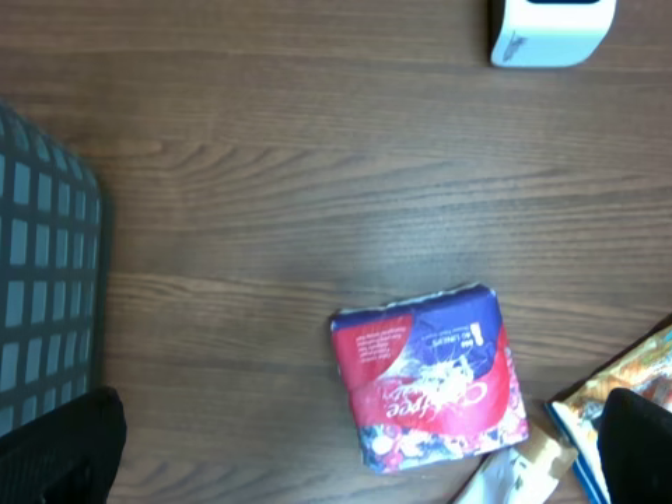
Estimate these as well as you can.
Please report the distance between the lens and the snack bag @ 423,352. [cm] 34.8cm
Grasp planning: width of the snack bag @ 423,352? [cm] 13.0cm
